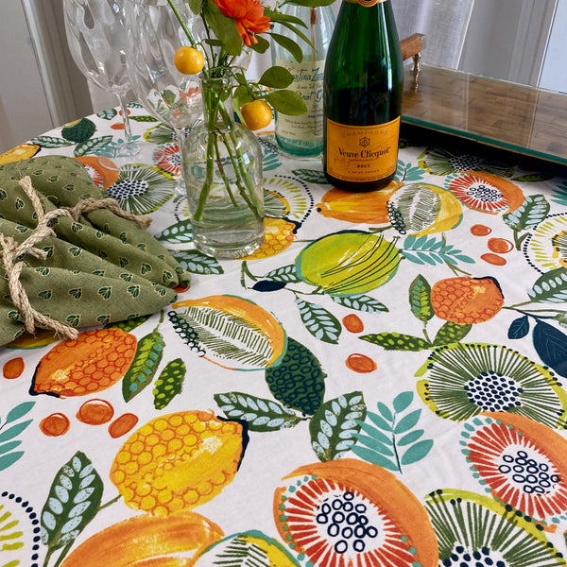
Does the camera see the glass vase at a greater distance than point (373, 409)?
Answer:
yes
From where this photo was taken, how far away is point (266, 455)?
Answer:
~668 mm
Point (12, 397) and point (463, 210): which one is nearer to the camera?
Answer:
point (12, 397)
